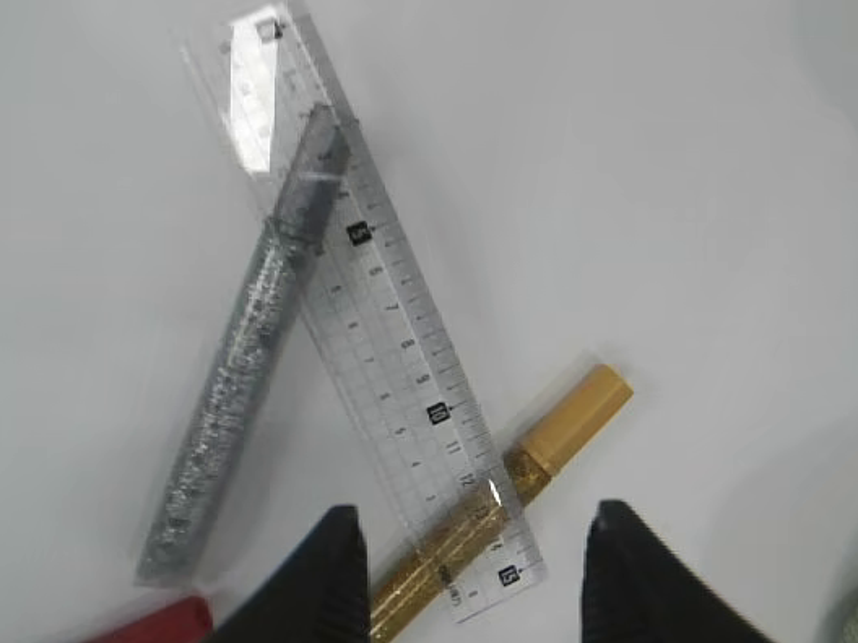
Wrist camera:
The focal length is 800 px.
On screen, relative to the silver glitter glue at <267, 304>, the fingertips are lower.
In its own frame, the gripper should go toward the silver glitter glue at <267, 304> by 5 centimeters left and 0 centimeters up.
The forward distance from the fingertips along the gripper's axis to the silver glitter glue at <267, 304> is 9 centimeters.
